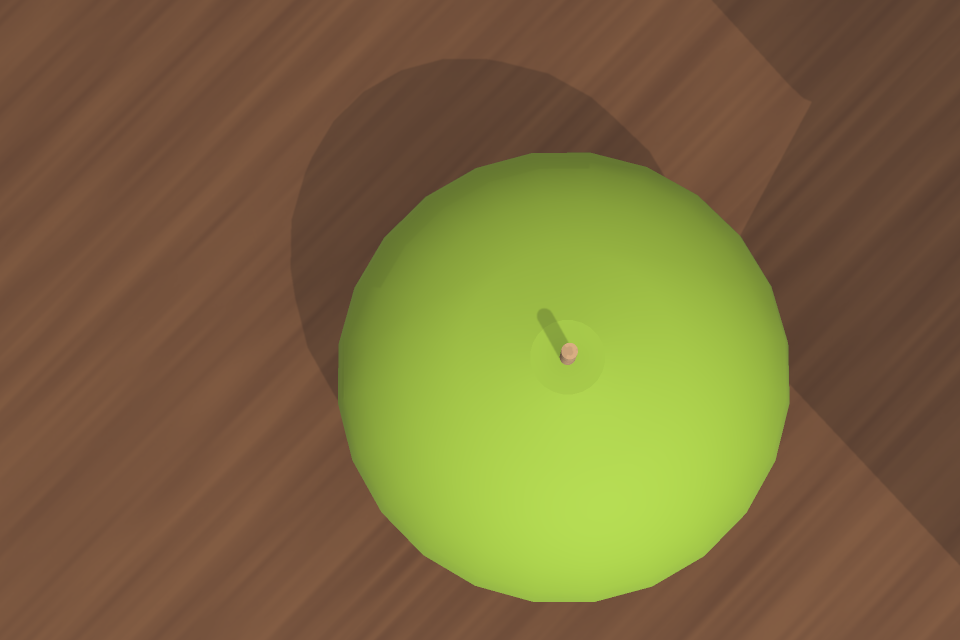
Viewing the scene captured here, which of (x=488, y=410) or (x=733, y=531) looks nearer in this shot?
(x=488, y=410)

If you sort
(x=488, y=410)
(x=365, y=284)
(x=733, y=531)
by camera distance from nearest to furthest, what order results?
(x=488, y=410) → (x=365, y=284) → (x=733, y=531)

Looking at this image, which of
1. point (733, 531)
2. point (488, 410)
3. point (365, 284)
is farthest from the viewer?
point (733, 531)

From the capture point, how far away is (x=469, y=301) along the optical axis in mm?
222

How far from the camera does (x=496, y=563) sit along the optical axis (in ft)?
0.760

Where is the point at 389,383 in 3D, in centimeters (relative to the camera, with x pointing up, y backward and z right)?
(-1.0, -22.8, -1.5)

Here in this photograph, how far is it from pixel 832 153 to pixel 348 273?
4.20 inches

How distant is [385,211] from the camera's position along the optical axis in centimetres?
29.9

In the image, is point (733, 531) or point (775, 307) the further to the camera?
point (733, 531)

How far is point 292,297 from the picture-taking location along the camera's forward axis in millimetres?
297

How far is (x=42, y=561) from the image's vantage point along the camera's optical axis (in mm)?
293

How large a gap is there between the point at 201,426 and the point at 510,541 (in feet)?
0.311

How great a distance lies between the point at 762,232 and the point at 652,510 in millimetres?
93

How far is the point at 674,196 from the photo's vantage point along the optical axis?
0.237 metres

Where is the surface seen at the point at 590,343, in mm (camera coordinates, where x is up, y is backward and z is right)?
(-4, -218, 17)

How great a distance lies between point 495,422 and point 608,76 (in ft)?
0.360

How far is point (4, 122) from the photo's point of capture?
0.997 feet

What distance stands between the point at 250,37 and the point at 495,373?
12.2cm

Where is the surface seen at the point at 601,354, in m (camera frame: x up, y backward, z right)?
(-0.005, -0.218, 0.019)

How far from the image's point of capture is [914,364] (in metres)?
0.291

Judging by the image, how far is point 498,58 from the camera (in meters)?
0.302

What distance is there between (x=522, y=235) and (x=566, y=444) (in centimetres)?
3.5
